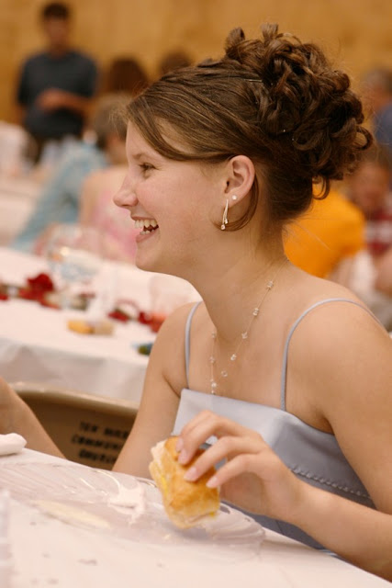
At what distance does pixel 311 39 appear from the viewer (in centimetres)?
272

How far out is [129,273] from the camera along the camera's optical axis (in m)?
5.82

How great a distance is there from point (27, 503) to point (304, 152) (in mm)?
896

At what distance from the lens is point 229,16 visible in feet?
50.6

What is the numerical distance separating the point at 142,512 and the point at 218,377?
0.72m

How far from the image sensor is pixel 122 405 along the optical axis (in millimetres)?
3434

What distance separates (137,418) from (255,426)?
18.1 inches

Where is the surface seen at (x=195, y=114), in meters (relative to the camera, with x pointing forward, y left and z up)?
(2.51, 0.00, 0.30)

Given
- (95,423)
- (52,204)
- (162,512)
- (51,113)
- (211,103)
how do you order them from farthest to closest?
(51,113) → (52,204) → (95,423) → (211,103) → (162,512)

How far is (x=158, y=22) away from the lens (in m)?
15.8

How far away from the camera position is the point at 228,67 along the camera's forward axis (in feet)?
8.48

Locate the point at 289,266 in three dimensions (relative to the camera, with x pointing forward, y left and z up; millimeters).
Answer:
(2647, -165, 48)

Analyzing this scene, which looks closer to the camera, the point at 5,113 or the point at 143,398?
the point at 143,398

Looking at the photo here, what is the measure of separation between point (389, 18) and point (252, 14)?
145 centimetres

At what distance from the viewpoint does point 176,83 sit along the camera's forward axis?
2590mm

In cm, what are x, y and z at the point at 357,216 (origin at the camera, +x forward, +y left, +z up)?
(684, -73, 35)

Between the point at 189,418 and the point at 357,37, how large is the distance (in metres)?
12.5

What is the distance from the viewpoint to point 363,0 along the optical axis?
14.8m

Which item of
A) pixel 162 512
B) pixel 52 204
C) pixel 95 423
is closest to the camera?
pixel 162 512

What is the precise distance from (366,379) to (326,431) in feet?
0.80

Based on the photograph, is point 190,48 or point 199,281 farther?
point 190,48

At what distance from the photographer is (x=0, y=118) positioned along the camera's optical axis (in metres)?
16.8

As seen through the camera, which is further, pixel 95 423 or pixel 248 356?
pixel 95 423
